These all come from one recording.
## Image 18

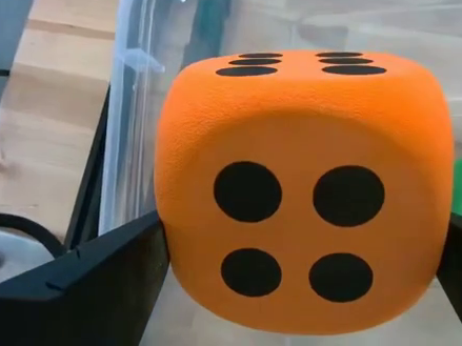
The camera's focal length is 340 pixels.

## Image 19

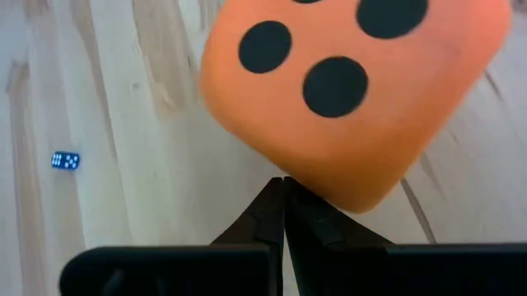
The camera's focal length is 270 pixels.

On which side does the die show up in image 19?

left

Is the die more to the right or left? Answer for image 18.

right

